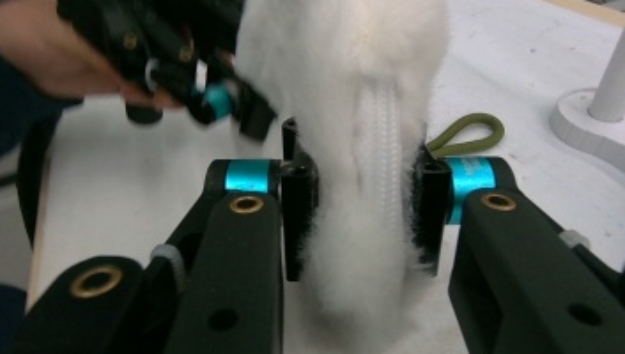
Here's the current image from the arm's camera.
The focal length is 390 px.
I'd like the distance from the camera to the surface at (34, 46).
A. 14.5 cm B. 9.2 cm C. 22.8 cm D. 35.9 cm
C
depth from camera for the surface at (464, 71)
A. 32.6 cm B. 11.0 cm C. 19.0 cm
A
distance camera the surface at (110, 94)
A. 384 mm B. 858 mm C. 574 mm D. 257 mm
D
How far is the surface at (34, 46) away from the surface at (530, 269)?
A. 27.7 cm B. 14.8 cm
A
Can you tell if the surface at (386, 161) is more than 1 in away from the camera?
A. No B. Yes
B
